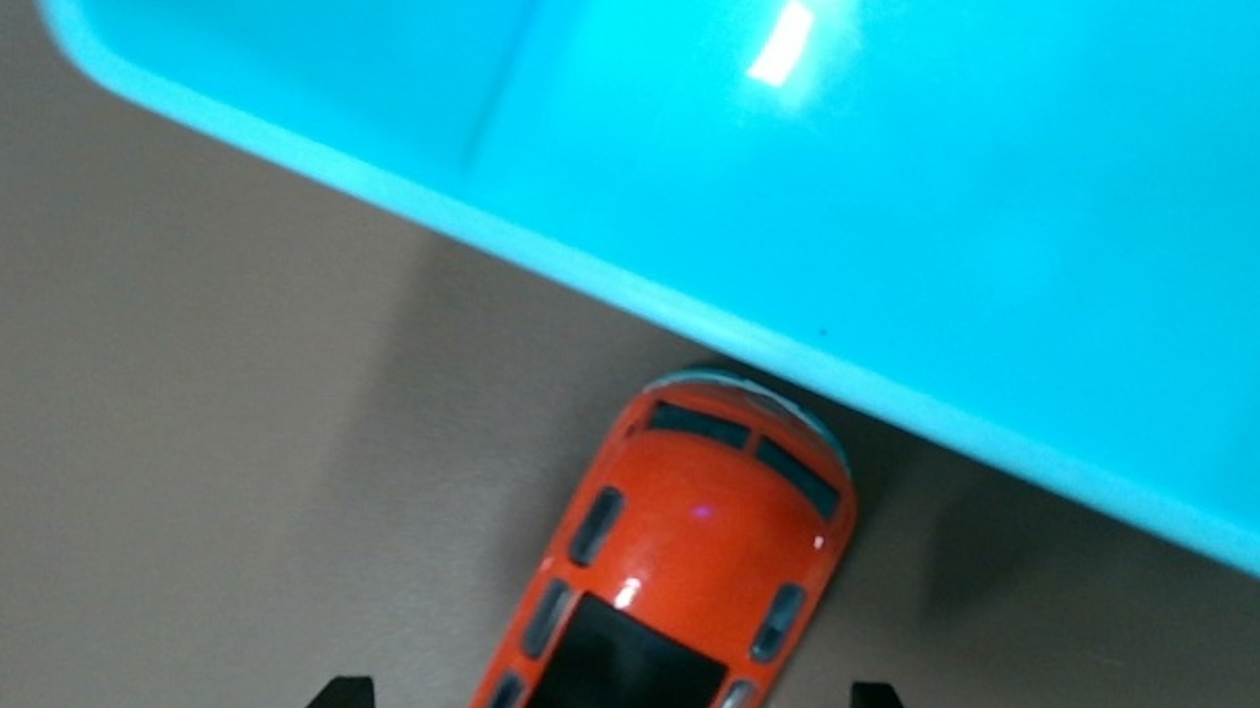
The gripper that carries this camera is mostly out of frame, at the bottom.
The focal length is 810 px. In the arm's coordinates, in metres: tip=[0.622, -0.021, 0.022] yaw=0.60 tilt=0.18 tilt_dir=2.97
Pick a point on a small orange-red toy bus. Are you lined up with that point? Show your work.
Small orange-red toy bus: at (638, 675)
Where the gripper would land: (620, 700)
Offset right in the picture ≈ 0.008 m
Offset up in the picture ≈ 0.014 m
Picture right, in the arm's axes = (cos(yaw), sin(yaw)) = (cos(0.60), sin(0.60)) = (0.825, 0.565)
Picture up, in the arm's axes = (-sin(yaw), cos(yaw)) = (-0.565, 0.825)
Move = offset right × picture right + offset up × picture up = 0.008 × (0.825, 0.565) + 0.014 × (-0.565, 0.825) = (-0.001, 0.016) m
New position = tip + move = (0.622, -0.021) + (-0.001, 0.016) = (0.621, -0.005) m
Distance to move = √((-0.001)² + 0.016²) = 0.016 m
Lined up (within 0.02 m)? 0.016 < 0.02, so yes
